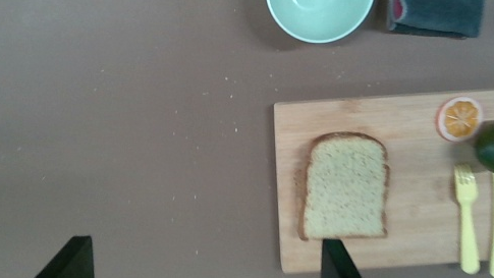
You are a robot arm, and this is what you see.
Do we move right or left to line up with the bread near (346, 177)?
Right, judging by the image.
